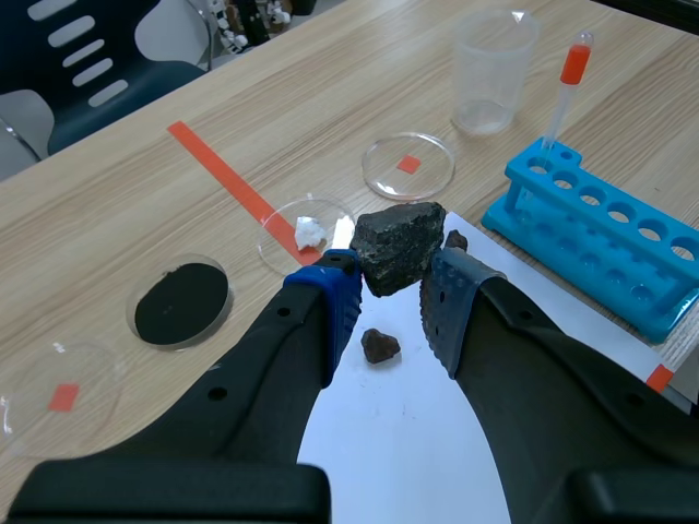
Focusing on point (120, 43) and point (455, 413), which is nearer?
point (455, 413)

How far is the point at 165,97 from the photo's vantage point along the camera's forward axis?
540mm

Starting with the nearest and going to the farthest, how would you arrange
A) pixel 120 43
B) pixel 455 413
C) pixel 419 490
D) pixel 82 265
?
pixel 419 490 < pixel 455 413 < pixel 82 265 < pixel 120 43

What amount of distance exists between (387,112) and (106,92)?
0.940m

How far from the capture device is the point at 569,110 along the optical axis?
1.512 ft

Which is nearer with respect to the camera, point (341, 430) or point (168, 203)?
point (341, 430)

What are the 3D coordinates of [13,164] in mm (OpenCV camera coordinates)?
(-974, -304, 1218)

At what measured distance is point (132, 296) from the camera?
37.7cm

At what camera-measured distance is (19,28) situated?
2.920 ft

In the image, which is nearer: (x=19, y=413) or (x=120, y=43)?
(x=19, y=413)

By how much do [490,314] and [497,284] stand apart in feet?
0.034

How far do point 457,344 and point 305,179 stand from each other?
34.1 cm

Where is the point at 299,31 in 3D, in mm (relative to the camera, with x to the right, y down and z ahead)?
(-75, -336, 598)

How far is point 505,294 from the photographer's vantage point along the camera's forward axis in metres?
0.110

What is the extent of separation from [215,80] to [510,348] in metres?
0.566

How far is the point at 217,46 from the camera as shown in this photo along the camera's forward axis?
186.6cm

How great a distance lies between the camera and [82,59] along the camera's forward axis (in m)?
0.999

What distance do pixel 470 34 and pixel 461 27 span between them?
0.059ft

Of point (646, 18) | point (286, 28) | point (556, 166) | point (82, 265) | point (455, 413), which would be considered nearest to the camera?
point (455, 413)

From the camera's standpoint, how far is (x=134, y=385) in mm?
329

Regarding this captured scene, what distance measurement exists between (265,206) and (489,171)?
22.2cm

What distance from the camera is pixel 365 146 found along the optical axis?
1.496ft

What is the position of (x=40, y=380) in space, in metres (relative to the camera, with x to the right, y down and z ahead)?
(-0.249, 0.088, 0.339)
